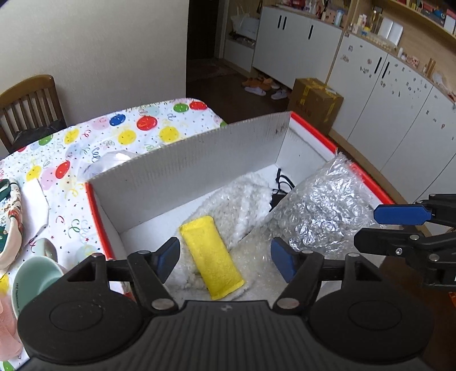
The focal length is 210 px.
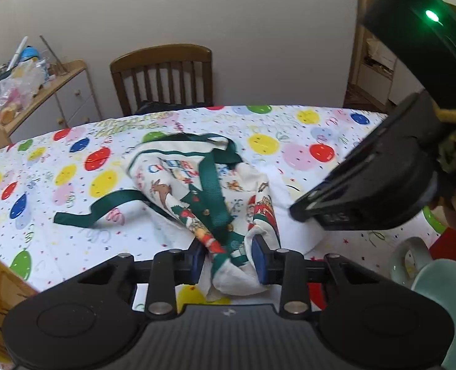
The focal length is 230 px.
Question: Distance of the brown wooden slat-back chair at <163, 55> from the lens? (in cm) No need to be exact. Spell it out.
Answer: eighty-one centimetres

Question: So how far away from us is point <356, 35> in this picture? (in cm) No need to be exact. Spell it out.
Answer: two hundred five centimetres

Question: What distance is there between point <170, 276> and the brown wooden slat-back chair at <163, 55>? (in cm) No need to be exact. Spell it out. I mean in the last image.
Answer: ninety-five centimetres

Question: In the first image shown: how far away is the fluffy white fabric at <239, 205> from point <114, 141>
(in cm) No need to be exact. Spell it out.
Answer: twenty-seven centimetres

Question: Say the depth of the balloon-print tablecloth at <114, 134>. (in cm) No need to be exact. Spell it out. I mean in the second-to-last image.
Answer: thirty-seven centimetres

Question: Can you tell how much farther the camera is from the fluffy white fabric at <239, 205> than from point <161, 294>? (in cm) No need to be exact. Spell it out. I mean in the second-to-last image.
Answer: eighteen centimetres

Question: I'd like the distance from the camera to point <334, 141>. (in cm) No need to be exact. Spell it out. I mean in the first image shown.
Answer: one hundred seventy centimetres

